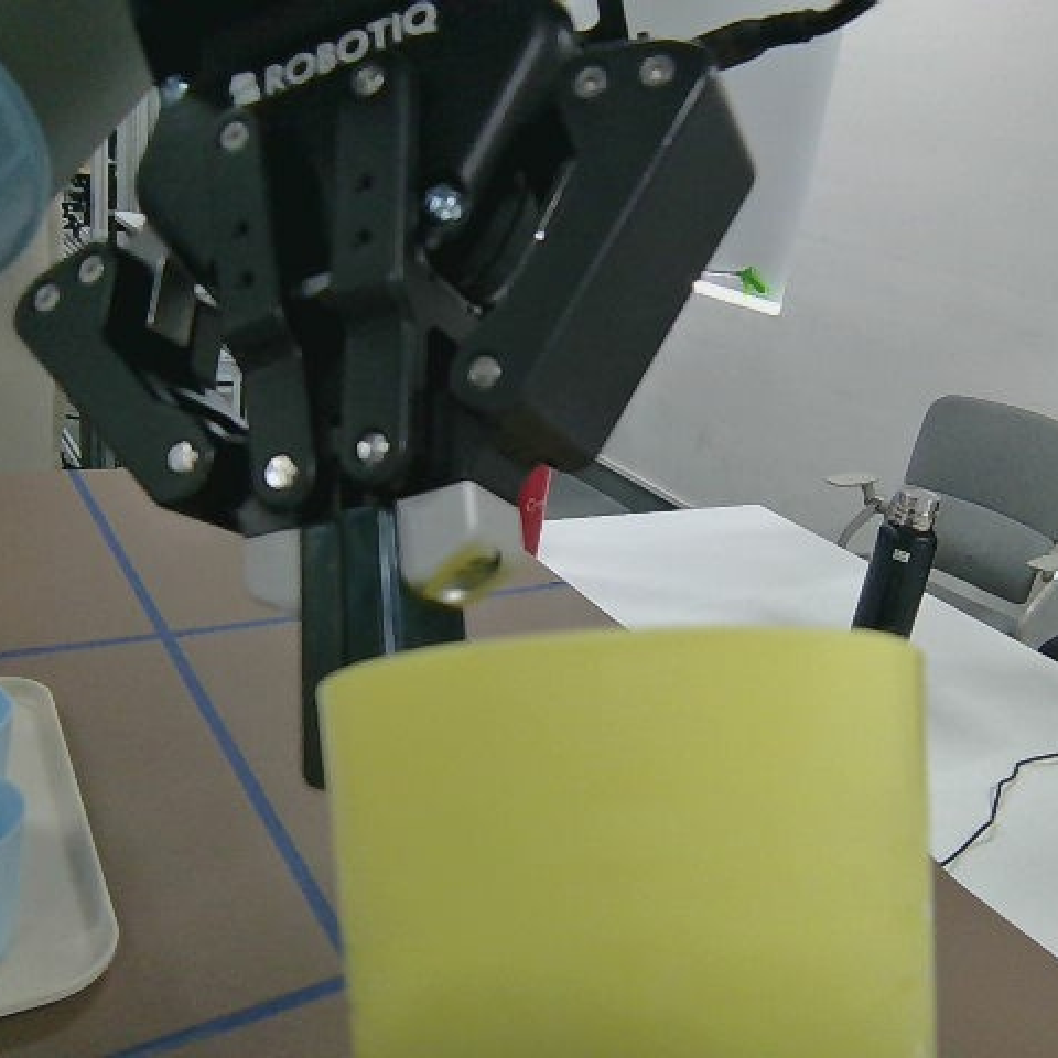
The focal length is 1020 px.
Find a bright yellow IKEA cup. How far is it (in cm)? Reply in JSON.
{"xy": [622, 843], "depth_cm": 10.8}
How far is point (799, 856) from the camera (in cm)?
11.0
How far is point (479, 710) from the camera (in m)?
0.110
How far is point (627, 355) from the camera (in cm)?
15.8
